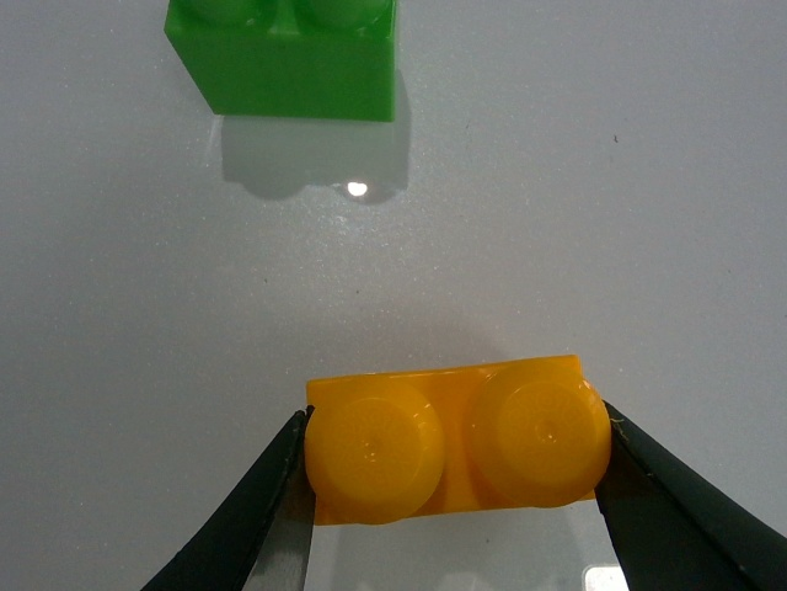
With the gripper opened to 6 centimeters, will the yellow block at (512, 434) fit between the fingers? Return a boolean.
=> True
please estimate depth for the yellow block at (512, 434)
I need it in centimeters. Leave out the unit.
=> 9
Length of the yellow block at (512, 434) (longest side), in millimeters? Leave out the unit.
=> 55
